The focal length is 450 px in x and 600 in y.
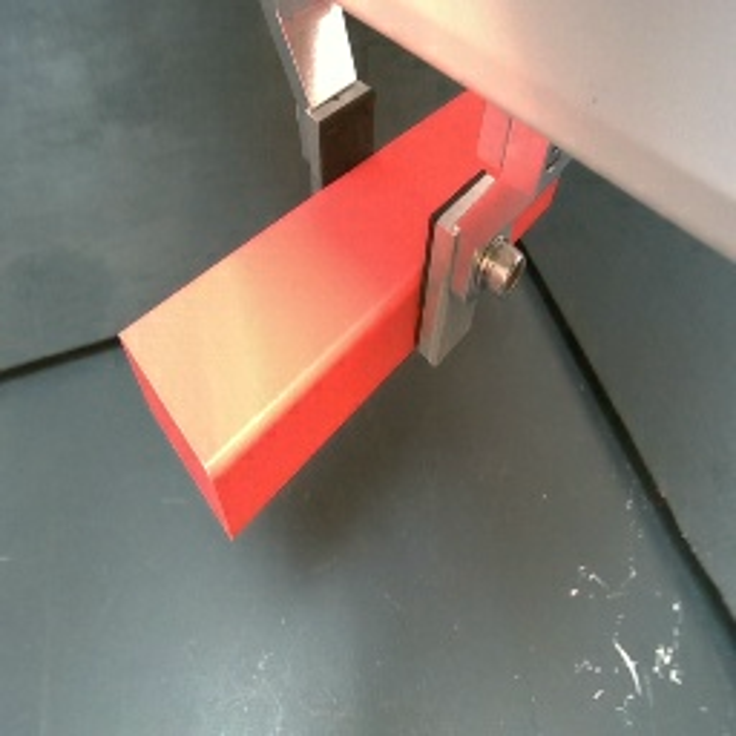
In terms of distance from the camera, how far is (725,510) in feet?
0.570

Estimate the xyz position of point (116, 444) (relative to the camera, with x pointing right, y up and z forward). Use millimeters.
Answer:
(-112, -25, 207)

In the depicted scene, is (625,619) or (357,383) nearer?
(357,383)

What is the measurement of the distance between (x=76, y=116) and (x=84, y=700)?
0.602ft

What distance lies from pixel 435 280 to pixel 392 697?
11.6cm

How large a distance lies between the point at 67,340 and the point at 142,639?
0.116 metres

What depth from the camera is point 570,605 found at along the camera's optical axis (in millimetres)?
178

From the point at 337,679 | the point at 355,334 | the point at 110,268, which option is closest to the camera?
the point at 355,334

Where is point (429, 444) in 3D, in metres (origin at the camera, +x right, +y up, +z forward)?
(0.033, -0.025, 0.208)

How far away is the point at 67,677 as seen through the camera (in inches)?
6.51

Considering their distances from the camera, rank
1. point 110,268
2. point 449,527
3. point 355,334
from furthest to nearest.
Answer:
1. point 110,268
2. point 449,527
3. point 355,334

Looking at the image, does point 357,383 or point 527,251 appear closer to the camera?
point 357,383

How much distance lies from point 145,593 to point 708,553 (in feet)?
0.732

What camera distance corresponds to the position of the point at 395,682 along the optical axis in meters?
0.166

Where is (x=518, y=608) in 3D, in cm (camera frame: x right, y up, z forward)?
(6.3, -7.1, 17.8)

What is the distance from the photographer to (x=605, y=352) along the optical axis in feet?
0.700

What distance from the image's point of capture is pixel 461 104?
174 millimetres

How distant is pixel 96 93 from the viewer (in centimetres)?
20.3

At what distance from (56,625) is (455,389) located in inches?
7.27

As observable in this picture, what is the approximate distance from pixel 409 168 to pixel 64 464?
17.9 cm

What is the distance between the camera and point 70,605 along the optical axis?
0.176 meters

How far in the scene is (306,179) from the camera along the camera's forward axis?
0.230 m

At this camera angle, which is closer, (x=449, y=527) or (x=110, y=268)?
(x=449, y=527)
